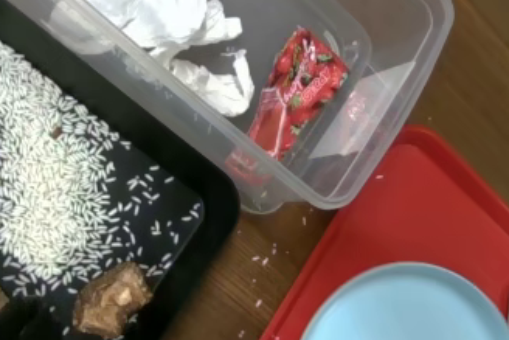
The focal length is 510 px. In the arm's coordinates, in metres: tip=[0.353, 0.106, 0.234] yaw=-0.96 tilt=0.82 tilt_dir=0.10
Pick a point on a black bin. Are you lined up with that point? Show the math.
Black bin: pixel (190, 213)
Spot straight below the gripper: (116, 284)
Offset right in the image ≈ 0.047 m
Offset up in the image ≈ 0.046 m
Image right, in the arm's axes = (cos(yaw), sin(yaw)) = (cos(-0.96), sin(-0.96)) = (0.574, -0.819)
Image up, in the arm's axes = (-sin(yaw), cos(yaw)) = (0.819, 0.574)
Move = offset right × image right + offset up × image up = 0.047 × (0.574, -0.819) + 0.046 × (0.819, 0.574) = (0.065, -0.012) m
New position = tip + move = (0.353, 0.106) + (0.065, -0.012) = (0.418, 0.094) m
Length of the move = √(0.065² + (-0.012)²) = 0.066 m
Lined up (within 0.02 m)? 0.066 ≥ 0.02, so no
